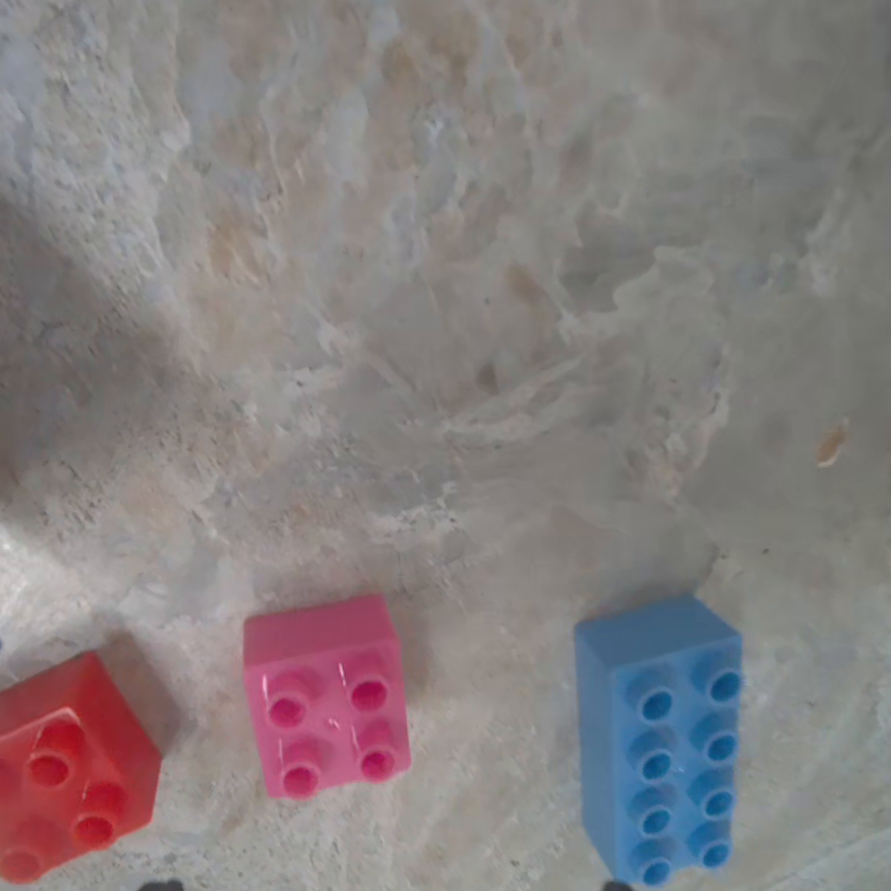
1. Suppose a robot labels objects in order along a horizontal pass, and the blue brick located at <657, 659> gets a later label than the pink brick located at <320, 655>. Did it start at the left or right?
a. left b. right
a.
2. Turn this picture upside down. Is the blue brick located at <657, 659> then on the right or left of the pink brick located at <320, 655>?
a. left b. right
a.
